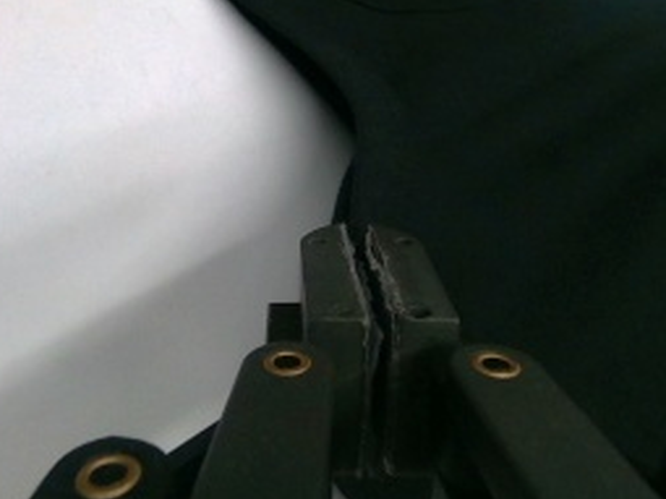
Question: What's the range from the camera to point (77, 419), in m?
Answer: Roughly 0.13m from the viewpoint.

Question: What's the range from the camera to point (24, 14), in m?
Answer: Roughly 0.19m from the viewpoint.

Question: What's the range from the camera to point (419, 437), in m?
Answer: Roughly 0.08m from the viewpoint.

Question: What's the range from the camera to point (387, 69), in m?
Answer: Roughly 0.23m from the viewpoint.

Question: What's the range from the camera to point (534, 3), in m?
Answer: Roughly 0.28m from the viewpoint.

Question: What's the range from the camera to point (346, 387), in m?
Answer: Roughly 0.08m from the viewpoint.

